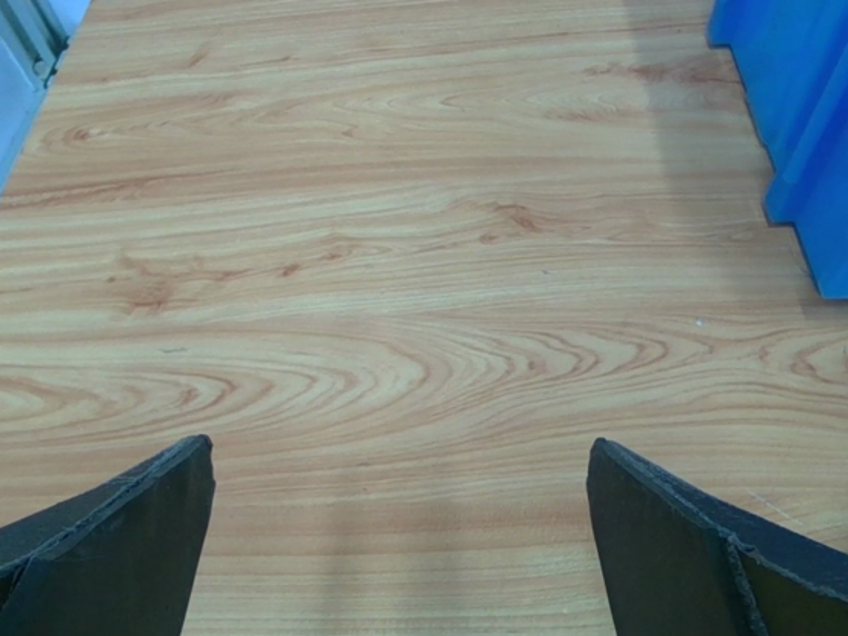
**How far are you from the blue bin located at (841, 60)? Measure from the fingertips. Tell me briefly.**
Looks like 0.225 metres.

